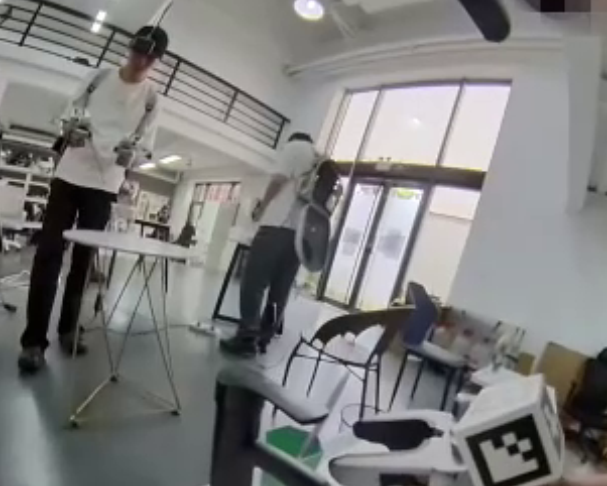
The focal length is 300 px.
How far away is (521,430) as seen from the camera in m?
0.140

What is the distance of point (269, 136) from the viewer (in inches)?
258.18

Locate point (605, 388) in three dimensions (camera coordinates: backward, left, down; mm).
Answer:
(-1940, -3143, 1299)

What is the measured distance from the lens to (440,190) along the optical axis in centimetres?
445.3

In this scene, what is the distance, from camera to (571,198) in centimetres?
273.1

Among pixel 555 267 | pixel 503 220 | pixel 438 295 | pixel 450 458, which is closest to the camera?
pixel 450 458

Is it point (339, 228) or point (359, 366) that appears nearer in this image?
point (359, 366)

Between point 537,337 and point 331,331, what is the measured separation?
3111mm

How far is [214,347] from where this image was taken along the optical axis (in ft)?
6.545

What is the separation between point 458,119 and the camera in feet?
14.953

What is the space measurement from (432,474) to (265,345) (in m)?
2.065

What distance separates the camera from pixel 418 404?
1.760 m

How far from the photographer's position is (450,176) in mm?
4326

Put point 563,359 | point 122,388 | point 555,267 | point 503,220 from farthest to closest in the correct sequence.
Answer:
point 503,220
point 555,267
point 563,359
point 122,388

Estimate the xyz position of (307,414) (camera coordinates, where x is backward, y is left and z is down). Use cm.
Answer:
(-18.2, 0.1, 11.2)

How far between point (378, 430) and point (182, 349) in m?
1.844

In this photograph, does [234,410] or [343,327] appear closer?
[234,410]

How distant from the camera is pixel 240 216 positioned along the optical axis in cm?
654.6

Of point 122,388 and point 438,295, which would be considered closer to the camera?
point 122,388

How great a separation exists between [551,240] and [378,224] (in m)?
2.650

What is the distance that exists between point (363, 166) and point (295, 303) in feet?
8.860

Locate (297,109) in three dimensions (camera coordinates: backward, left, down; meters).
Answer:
(-6.757, 0.187, -2.849)

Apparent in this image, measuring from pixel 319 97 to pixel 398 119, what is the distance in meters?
1.869
